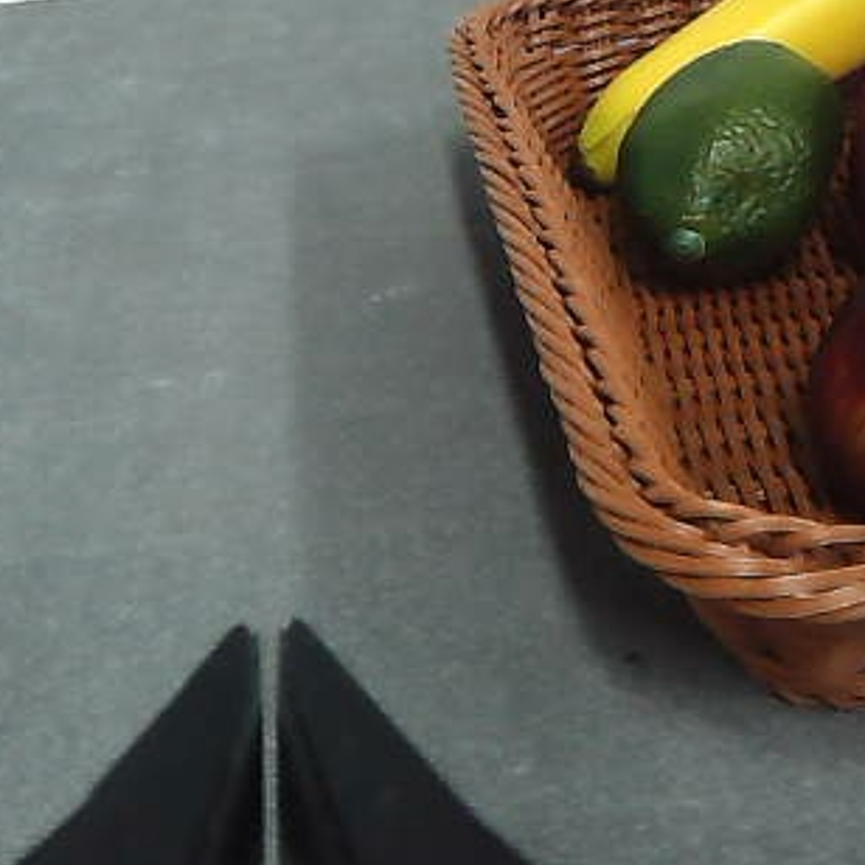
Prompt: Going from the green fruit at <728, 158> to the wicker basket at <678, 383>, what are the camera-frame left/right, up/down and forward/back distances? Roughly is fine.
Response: left by 0.01m, then down by 0.06m, then back by 0.00m

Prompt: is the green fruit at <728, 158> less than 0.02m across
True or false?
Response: false

